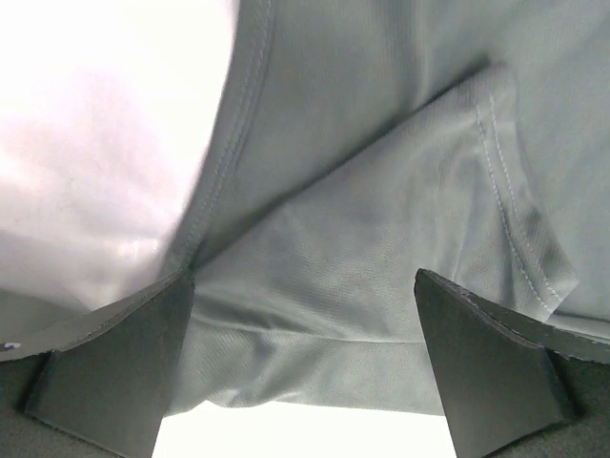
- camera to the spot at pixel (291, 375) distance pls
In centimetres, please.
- 21.3 cm
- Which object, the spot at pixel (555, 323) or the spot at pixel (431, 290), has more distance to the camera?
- the spot at pixel (555, 323)
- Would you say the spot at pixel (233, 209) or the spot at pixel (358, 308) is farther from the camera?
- the spot at pixel (358, 308)
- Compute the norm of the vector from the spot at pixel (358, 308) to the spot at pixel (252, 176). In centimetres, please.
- 9.2 cm
